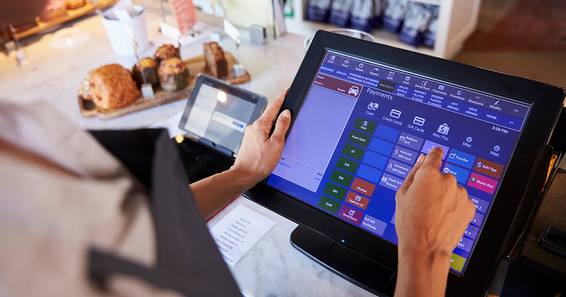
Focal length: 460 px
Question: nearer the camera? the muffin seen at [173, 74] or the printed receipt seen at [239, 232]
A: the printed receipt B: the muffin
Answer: A

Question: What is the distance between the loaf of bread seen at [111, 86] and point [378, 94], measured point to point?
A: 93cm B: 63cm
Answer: B

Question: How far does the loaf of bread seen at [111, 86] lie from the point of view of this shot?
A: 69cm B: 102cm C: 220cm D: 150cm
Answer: B

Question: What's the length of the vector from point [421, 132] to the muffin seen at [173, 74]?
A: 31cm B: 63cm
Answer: B

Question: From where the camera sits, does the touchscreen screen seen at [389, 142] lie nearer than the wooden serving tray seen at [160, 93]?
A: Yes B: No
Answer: A

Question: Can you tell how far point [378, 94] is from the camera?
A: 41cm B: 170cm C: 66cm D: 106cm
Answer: C

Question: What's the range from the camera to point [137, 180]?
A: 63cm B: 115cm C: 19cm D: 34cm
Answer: D

